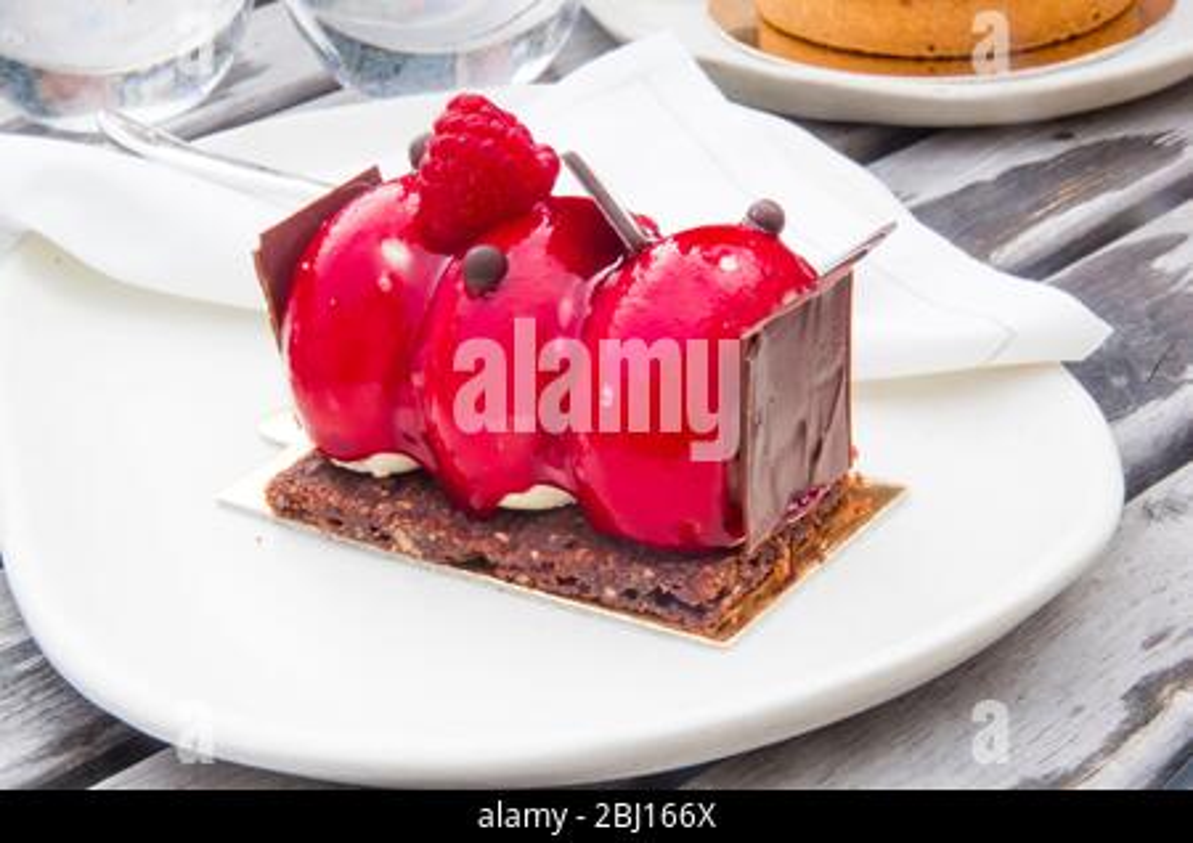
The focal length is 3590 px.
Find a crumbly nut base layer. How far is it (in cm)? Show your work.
Pixel: (568, 544)
Endpoints: (271, 507), (817, 565)
Span in the image = √((817 - 271)² + (565 - 507)²) = 549 px
Actual span ≈ 9.0 cm
Distance = focal length · actual span / span in the image = 3590 · 9.0 / 549 = 58.9 cm
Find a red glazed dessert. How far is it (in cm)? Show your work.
Pixel: (512, 345)
Endpoints: (258, 266), (884, 505)
Span in the image = √((884 - 258)² + (505 - 266)²) = 670 px
Actual span ≈ 10.8 cm
Distance = focal length · actual span / span in the image = 3590 · 10.8 / 670 = 57.9 cm
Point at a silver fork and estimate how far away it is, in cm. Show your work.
Pixel: (205, 160)
Endpoints: (99, 125), (322, 194)
Span in the image = √((322 - 99)² + (194 - 125)²) = 233 px
Actual span ≈ 4.7 cm
Distance = focal length · actual span / span in the image = 3590 · 4.7 / 233 = 72.4 cm
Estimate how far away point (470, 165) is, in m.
0.581
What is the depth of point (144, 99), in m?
0.781
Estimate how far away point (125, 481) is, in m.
0.620
